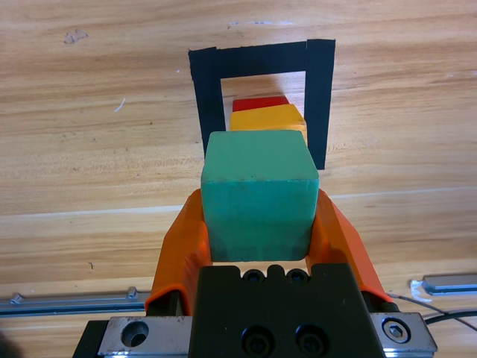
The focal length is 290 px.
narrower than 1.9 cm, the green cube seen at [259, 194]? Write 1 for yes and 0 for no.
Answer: 0
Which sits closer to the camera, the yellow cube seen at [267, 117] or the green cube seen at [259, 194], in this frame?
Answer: Looks like the green cube.
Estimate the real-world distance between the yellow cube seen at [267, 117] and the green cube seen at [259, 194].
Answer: About 7.7 cm apart.
